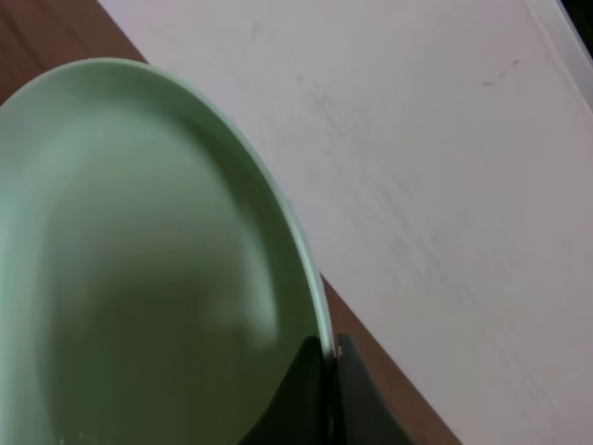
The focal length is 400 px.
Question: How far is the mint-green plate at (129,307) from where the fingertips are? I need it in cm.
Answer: 7.8

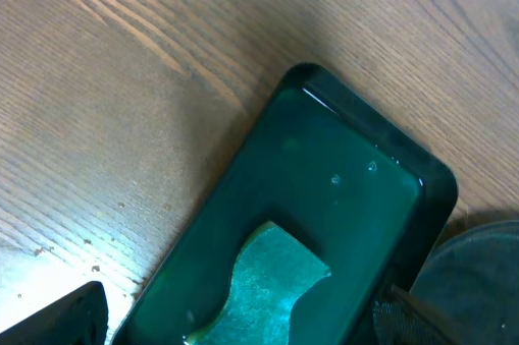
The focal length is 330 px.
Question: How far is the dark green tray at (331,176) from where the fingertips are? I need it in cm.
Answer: 22.4

